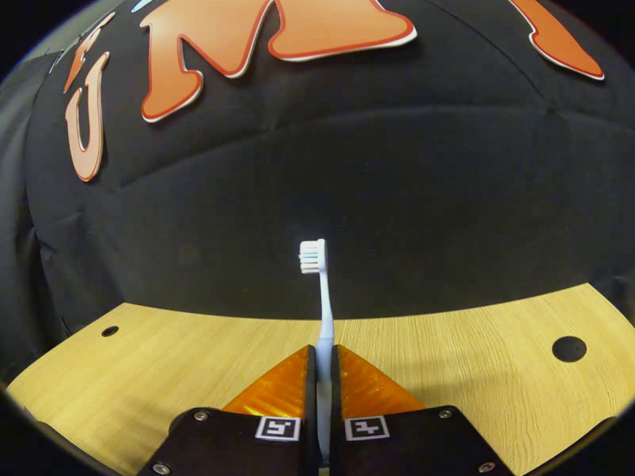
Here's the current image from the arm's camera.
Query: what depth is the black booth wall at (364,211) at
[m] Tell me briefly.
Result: Looks like 0.26 m.
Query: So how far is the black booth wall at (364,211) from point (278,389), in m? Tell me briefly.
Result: About 0.21 m apart.
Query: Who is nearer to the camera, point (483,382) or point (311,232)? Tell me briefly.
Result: Point (483,382) is in front.
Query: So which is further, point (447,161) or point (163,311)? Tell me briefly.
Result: Looks like point (163,311).
